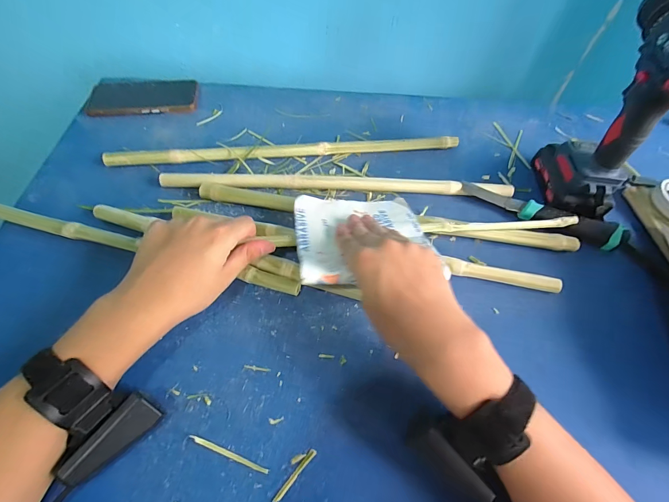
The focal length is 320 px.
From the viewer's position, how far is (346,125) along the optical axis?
51.7 centimetres

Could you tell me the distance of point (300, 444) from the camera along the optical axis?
0.276 m

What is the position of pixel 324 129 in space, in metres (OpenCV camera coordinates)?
(-0.016, -0.194, 0.512)

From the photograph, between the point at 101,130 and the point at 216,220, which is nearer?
the point at 216,220

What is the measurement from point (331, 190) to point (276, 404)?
270 millimetres

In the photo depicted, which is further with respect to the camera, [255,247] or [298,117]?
[298,117]

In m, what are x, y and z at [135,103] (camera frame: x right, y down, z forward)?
(-0.331, -0.246, 0.532)

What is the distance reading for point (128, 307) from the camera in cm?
25.8

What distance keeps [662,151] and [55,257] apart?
0.898 m

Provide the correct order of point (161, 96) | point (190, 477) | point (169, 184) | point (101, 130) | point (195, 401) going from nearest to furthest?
point (190, 477) → point (195, 401) → point (169, 184) → point (101, 130) → point (161, 96)

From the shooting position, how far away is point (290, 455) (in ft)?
0.888

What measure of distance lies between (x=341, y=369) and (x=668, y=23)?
46.4cm

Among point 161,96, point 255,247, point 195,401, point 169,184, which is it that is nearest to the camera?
point 195,401

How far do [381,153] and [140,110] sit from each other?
0.378 meters

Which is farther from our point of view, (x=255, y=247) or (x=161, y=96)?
(x=161, y=96)

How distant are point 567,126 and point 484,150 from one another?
0.596 feet

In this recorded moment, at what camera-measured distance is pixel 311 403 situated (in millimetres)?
295

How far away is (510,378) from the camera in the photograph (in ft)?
0.773

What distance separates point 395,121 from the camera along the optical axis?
21.09 inches

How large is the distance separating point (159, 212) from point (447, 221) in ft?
1.174

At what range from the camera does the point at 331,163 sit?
18.28 inches

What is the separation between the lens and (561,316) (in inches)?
13.94

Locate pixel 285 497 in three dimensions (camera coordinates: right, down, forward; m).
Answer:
(-0.039, 0.197, 0.255)
